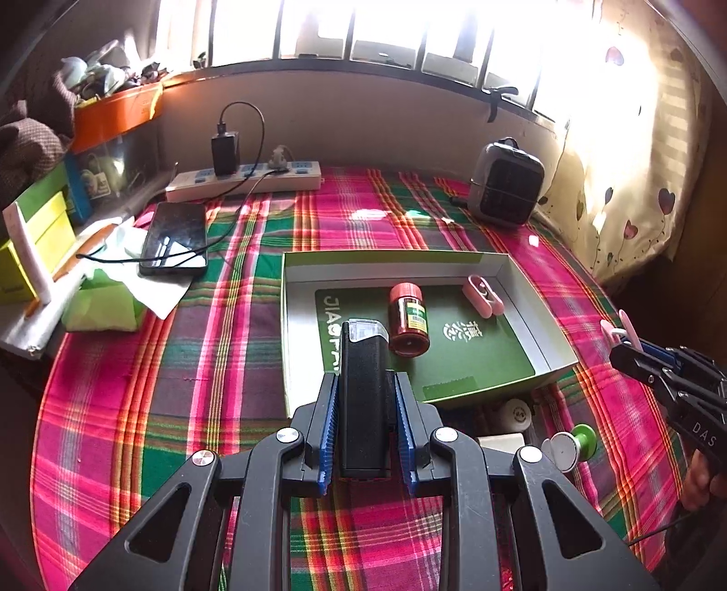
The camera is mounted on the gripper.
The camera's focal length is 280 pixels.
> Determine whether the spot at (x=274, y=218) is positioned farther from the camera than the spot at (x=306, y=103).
nope
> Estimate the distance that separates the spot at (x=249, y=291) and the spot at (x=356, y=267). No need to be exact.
In the real scene, the spot at (x=249, y=291) and the spot at (x=356, y=267) are separated by 0.10 metres, point to point.
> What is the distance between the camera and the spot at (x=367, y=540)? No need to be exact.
Relative to the camera, the spot at (x=367, y=540) sits at a depth of 0.12 metres.
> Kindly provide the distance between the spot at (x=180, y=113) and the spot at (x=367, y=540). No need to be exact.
Taking depth into account, the spot at (x=180, y=113) and the spot at (x=367, y=540) are 0.71 metres apart.
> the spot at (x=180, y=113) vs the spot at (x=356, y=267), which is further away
Comparing the spot at (x=180, y=113) with the spot at (x=356, y=267), the object at greater depth is the spot at (x=180, y=113).
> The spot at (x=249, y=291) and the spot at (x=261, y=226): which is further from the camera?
Between the spot at (x=249, y=291) and the spot at (x=261, y=226), the object deeper in the scene is the spot at (x=261, y=226).
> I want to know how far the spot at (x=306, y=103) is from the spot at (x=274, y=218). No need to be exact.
The estimated distance from the spot at (x=274, y=218) to the spot at (x=306, y=103) is 0.29 metres.
